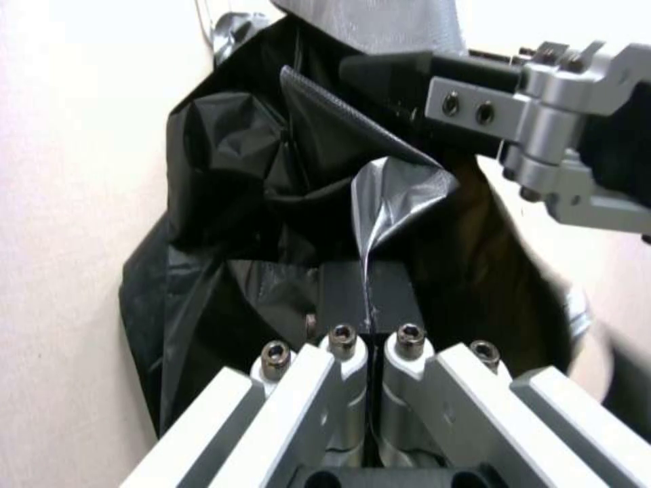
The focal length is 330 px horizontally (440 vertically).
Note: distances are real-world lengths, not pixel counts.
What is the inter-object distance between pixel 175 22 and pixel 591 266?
0.75 metres

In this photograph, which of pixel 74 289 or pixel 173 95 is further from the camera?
pixel 173 95

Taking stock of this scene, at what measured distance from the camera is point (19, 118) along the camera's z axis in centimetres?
23.9

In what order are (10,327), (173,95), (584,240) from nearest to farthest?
(10,327) → (173,95) → (584,240)

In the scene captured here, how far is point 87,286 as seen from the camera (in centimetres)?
24.8

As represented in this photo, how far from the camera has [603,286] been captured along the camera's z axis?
0.65 metres

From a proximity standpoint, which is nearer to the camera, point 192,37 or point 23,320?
point 23,320

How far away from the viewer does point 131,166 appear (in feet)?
0.89

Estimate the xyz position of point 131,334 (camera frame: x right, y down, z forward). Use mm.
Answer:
(-145, 50, 242)

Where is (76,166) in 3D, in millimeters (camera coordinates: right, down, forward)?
(-194, -45, 253)

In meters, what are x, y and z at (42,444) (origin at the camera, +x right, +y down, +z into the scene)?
(-0.199, 0.104, 0.227)

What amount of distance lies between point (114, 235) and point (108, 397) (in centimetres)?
9.3

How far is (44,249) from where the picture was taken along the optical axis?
0.24 meters

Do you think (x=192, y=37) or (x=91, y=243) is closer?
(x=91, y=243)

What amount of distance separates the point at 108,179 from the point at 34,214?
0.168ft

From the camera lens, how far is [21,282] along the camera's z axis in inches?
9.07

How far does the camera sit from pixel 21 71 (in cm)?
24.3

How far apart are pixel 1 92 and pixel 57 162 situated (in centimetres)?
4.8

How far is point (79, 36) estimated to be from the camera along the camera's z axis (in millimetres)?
263

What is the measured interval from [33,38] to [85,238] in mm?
120

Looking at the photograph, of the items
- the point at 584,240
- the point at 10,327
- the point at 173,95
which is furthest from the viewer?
the point at 584,240

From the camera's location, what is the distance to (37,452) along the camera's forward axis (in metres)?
0.23

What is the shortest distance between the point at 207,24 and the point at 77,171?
0.490 feet
